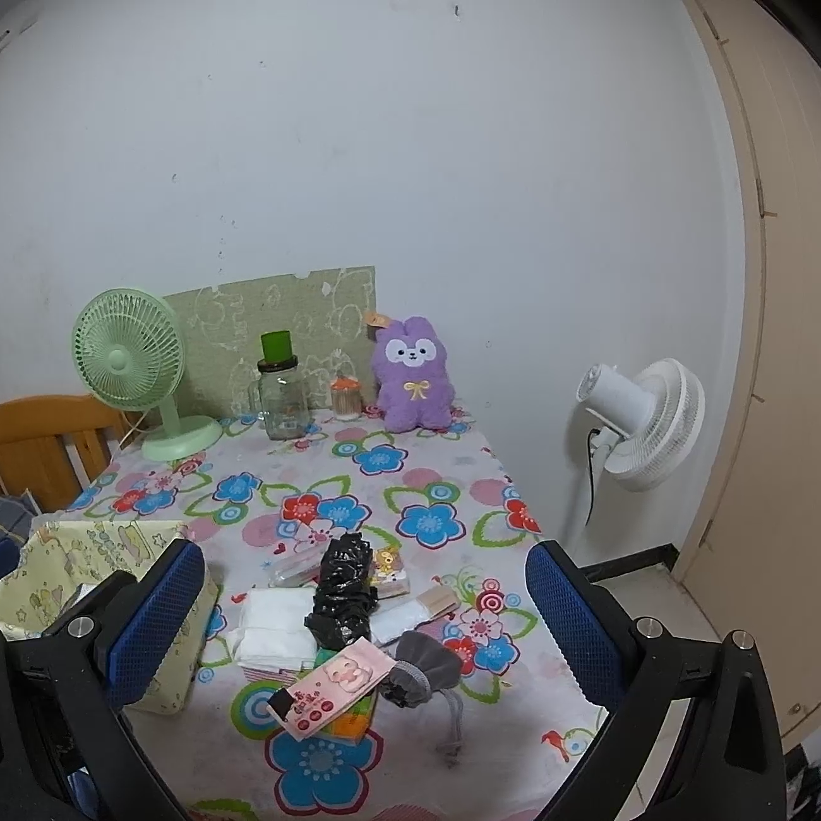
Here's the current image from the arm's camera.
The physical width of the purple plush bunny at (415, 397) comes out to 12.3 cm.
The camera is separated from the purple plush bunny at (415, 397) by 66.3 cm.
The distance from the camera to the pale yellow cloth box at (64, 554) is 32.7 cm.
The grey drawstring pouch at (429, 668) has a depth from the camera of 24.7 cm.
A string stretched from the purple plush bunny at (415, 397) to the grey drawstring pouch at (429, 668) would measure 47.9 cm.
